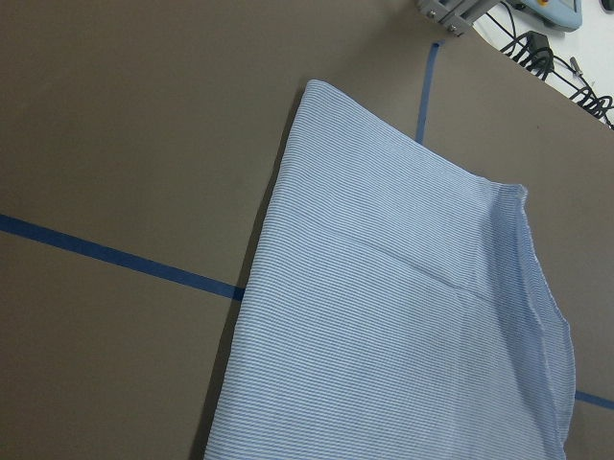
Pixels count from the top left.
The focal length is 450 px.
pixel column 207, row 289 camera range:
0.334 meters
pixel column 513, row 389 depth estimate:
0.444 meters
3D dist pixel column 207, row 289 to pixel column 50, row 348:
0.107 meters
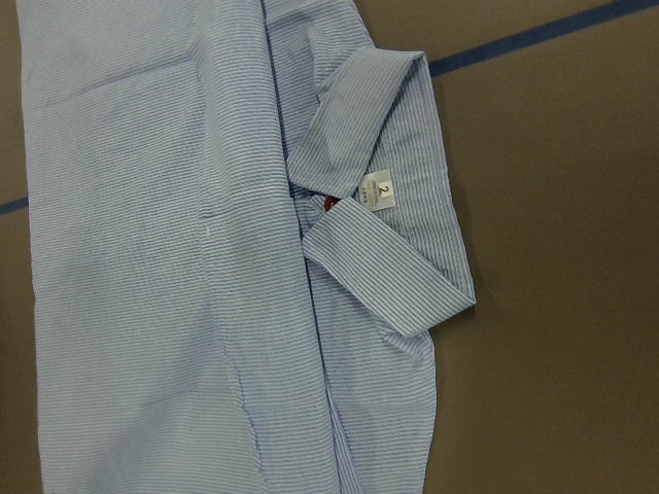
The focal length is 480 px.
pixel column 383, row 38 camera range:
0.322 meters
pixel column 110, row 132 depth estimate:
0.407 meters
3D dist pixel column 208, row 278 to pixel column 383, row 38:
0.207 meters
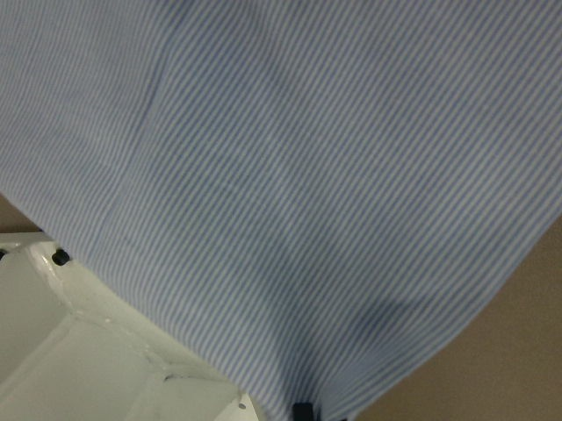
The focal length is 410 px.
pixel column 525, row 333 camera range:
0.217 meters
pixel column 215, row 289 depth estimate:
0.180 meters
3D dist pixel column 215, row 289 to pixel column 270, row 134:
0.073 meters
